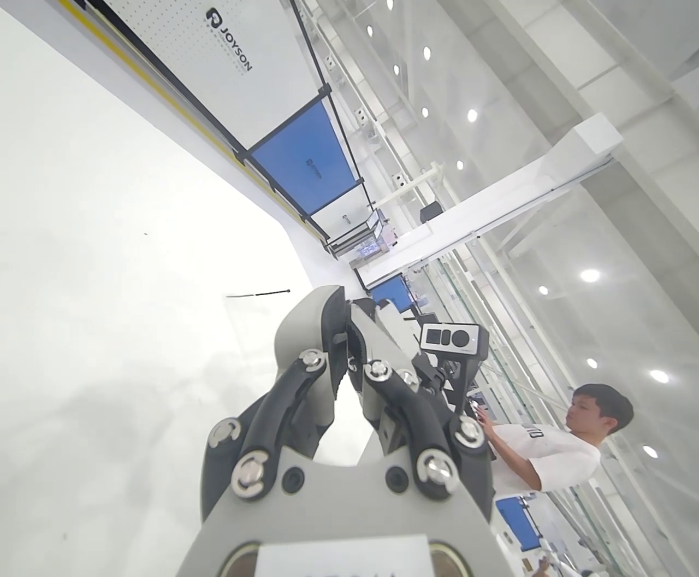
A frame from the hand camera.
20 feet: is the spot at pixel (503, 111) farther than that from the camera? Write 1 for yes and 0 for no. 0
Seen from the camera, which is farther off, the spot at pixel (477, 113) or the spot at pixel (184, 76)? the spot at pixel (477, 113)
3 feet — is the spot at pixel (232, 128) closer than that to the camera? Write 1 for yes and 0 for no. 0
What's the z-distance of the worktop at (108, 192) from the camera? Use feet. 0.8 feet
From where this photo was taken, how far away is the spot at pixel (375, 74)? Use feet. 14.6 feet
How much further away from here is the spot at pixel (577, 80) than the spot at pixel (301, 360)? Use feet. 6.4 feet
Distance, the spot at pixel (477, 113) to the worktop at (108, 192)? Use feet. 14.4 feet
